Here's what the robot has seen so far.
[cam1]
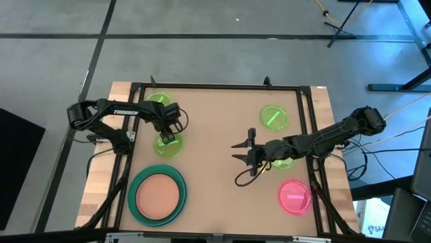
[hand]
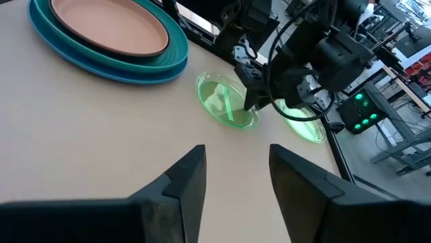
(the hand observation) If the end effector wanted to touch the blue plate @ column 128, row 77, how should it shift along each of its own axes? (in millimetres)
Left 142 millimetres, up 2 millimetres and forward 238 millimetres

